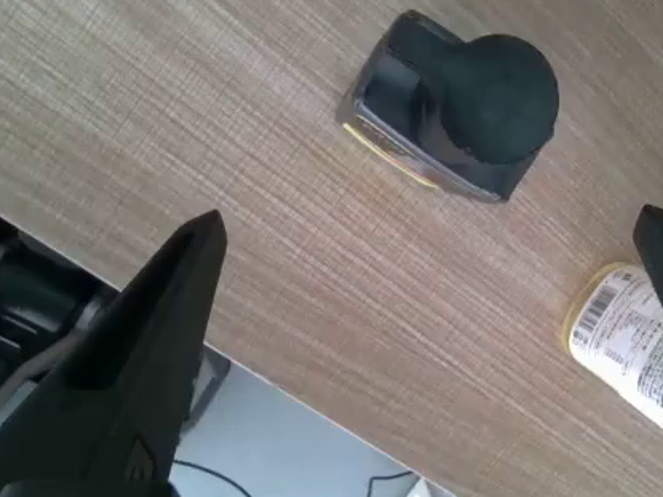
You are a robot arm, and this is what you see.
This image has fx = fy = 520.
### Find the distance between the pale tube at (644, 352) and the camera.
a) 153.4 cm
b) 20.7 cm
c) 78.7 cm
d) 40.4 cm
b)

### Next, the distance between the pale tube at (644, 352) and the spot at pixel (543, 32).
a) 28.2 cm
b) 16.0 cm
b)

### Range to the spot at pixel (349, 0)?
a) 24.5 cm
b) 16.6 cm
a)

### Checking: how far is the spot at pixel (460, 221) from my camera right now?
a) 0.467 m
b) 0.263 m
b)

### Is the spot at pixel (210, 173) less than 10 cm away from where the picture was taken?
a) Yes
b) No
b)

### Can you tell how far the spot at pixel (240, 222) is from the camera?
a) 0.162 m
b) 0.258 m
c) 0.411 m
b)

